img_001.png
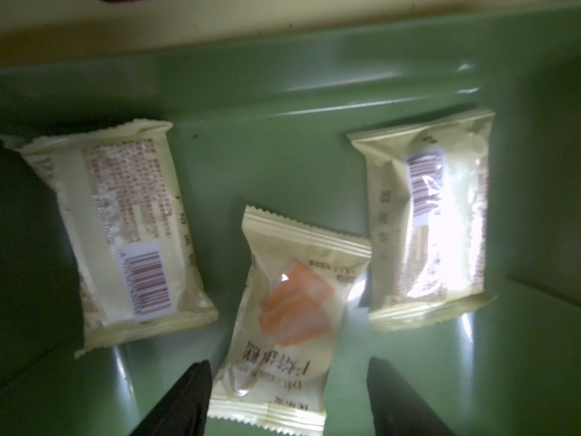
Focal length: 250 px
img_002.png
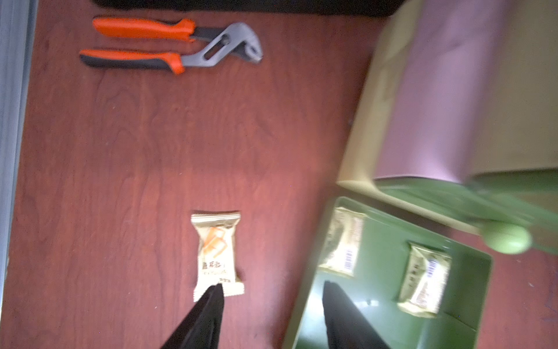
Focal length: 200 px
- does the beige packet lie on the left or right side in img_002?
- Right.
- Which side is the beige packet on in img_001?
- Left.
